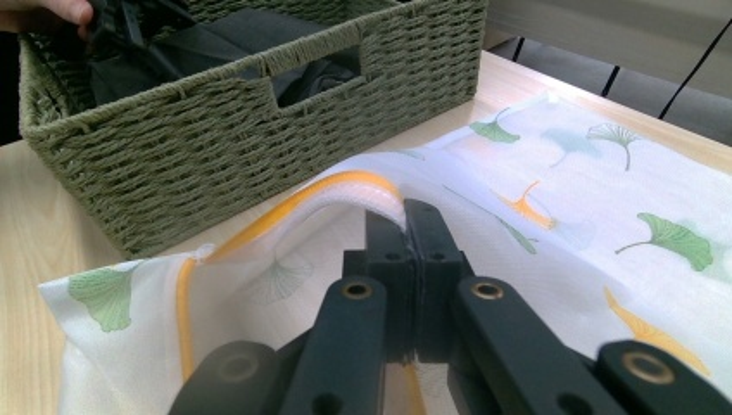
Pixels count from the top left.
Query: Tell me how far into the scene the basket at [214, 156] sits, measured from the camera. Report lengths in meters. No need to be exact. Digits only.
Result: 0.27
Query: how about the spot at [135, 146], is it farther than 0.3m from the camera
Result: No.
Query: Give me the range from the camera to the spot at [151, 253]. Report lengths in meters. No need to be exact. Digits only.
Result: 0.29
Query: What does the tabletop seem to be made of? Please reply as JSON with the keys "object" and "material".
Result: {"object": "tabletop", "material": "light wood or wood-look laminate"}
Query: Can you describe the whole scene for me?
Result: A dark gripper is pinching a white, semi-sheer cloth item with yellow-orange trim and a printed pattern of fan-shaped leaves, lying on a pale wood-look table. Behind it is a green woven basket with dark material inside, and a person's hand is visible at the top left.
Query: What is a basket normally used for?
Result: Storing or carrying things
Query: Can you estimate how far the spot at [154, 125] is from the basket at [214, 156]? Report lengths in meters. No need to be exact. Digits only.
Result: 0.05
